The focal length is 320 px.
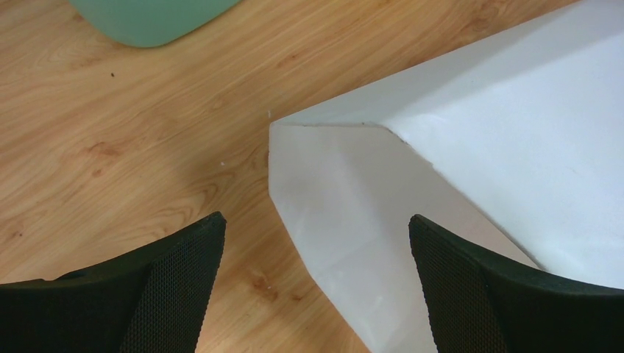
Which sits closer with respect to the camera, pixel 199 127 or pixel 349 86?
pixel 199 127

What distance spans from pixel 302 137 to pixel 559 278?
0.25 metres

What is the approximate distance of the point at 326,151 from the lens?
12.15 inches

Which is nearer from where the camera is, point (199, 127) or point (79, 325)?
point (79, 325)

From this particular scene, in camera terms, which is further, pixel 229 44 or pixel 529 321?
pixel 229 44

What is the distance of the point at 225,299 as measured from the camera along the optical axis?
0.28m

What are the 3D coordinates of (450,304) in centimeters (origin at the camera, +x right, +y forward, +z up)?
(4.4, 10.3, -4.1)

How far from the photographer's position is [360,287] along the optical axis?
0.30 meters

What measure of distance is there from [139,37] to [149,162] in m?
0.10

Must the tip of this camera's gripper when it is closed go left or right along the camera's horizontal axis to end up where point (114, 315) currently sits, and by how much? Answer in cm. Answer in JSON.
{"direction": "left", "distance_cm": 4.4}

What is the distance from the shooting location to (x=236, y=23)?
0.30m

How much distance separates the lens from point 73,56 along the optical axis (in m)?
0.27

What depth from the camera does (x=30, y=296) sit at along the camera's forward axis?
4.9cm

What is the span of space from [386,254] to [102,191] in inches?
10.29

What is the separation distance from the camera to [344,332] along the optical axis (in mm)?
295

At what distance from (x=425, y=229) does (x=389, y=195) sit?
0.19 m

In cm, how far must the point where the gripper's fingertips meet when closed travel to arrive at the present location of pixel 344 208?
16.2

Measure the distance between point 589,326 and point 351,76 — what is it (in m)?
0.30

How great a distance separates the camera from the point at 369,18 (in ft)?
1.10

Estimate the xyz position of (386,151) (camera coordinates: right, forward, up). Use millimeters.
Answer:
(70, 323, 28)

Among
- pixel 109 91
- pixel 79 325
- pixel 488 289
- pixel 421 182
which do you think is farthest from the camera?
pixel 421 182

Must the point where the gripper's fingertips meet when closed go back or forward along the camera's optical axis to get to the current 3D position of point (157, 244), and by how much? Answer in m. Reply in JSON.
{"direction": "back", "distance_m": 0.047}

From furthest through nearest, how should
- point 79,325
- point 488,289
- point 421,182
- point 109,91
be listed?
point 421,182
point 109,91
point 488,289
point 79,325

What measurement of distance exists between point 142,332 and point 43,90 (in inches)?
11.23

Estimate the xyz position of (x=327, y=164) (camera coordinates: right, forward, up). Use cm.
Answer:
(1.0, 30.8, 1.5)

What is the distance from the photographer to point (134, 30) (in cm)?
25.5

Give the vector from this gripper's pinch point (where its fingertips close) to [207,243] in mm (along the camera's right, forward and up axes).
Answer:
(-43, -23, -7)
